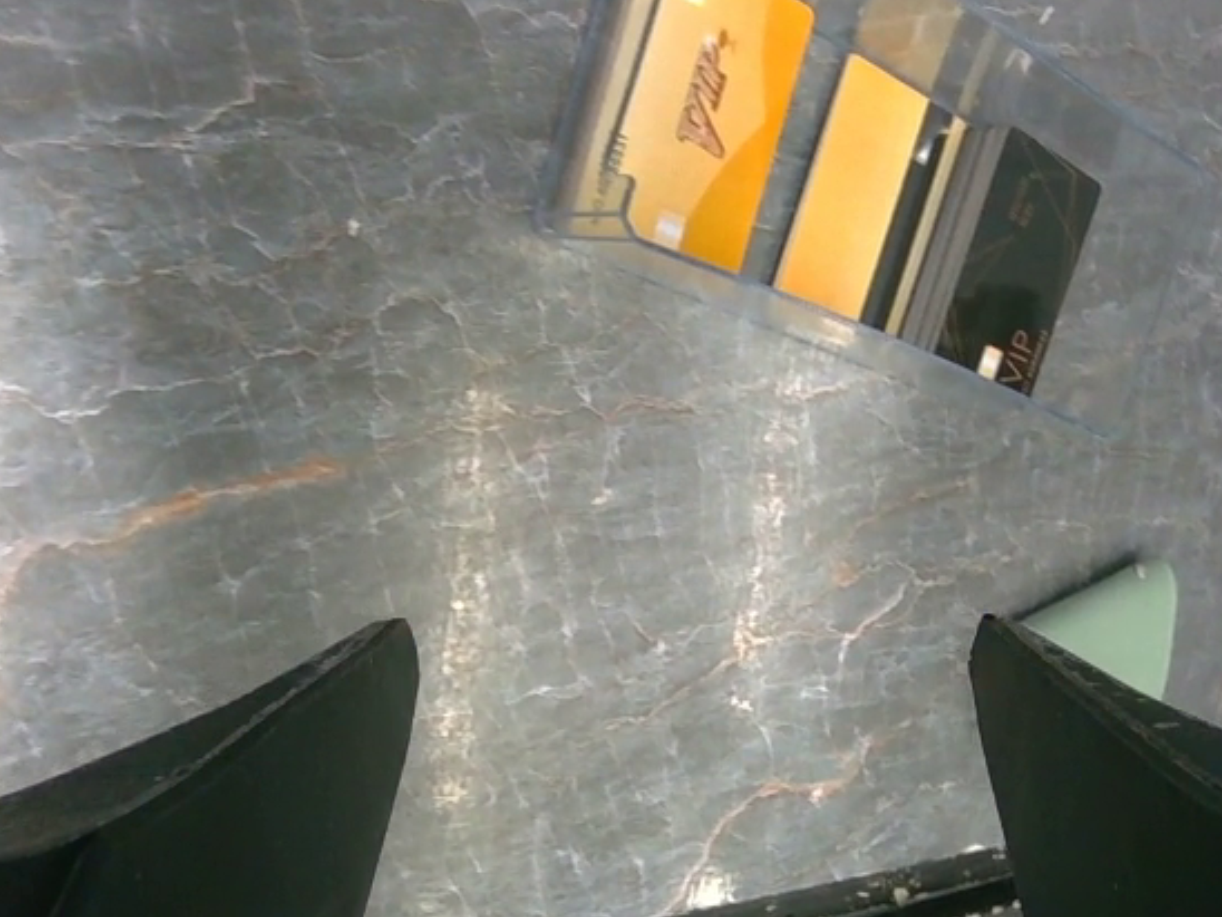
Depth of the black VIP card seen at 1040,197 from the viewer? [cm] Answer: 33.3 cm
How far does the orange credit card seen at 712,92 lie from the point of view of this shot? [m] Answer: 0.272 m
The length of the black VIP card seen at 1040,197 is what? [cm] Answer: 7.9 cm
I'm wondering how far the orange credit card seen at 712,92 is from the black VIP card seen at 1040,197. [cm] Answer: 13.0 cm
